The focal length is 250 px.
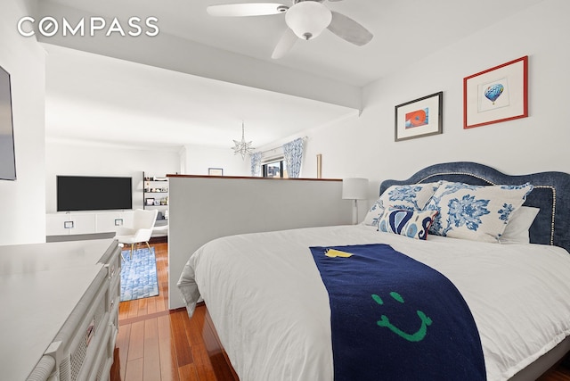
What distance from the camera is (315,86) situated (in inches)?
123

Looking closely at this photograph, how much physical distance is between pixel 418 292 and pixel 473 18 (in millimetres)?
2429

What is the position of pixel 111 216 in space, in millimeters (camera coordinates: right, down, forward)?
(-3971, 592, 5758)

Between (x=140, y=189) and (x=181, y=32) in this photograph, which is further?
(x=140, y=189)

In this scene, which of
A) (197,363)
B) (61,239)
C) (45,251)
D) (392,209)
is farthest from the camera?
(61,239)

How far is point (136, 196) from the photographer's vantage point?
6281 millimetres

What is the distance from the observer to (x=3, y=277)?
0.91m

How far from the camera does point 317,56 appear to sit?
8.85ft

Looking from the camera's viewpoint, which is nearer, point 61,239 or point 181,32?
point 181,32

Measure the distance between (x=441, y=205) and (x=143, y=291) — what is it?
317 cm

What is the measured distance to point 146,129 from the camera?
15.7ft

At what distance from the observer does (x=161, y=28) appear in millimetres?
2205

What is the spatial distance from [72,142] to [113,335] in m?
5.89

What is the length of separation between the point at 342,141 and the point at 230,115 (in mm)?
1849

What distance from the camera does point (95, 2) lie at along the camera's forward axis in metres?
1.90

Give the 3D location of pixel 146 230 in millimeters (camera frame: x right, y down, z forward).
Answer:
(-2492, 721, 4520)

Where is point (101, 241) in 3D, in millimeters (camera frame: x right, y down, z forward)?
(-1192, 329, 1628)

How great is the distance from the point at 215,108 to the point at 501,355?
12.5 ft

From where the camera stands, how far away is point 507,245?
156 centimetres

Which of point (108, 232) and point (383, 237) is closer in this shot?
point (383, 237)

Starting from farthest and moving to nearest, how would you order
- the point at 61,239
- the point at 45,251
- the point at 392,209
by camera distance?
the point at 61,239
the point at 392,209
the point at 45,251

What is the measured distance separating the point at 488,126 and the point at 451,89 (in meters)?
0.53

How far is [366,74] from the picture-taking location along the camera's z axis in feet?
10.3
